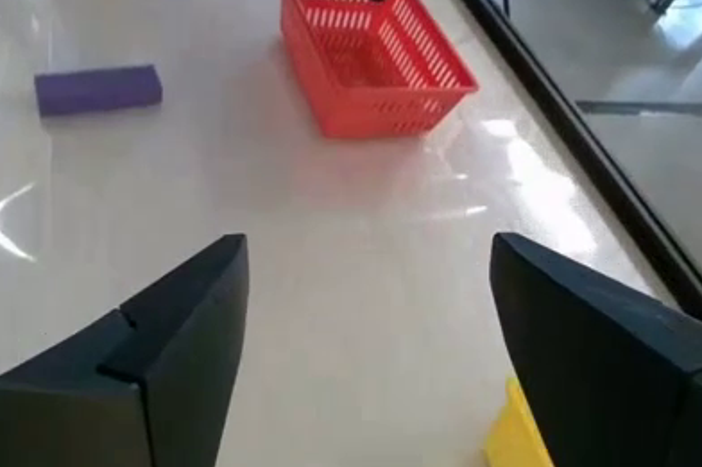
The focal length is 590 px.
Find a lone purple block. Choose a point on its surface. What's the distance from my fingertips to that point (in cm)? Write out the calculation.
Where the fingertips would meet: pixel (385, 264), depth ≈ 10.9 cm
Lone purple block: pixel (97, 90), depth ≈ 36.3 cm
Ahead = object depth - fingertip depth = 36.3 - 10.9 = 25.4 cm
Right of the fingertips ≈ -15.5 cm
Down from the fingertips ≈ -6.5 cm
Straight-line distance = sqrt(ahead^2 + right^2 + down^2) = sqrt(25.4^2 + (-15.5)^2 + (-6.5)^2) = 30.5 cm
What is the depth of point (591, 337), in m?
0.07
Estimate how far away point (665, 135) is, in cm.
214.1
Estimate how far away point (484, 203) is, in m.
0.41
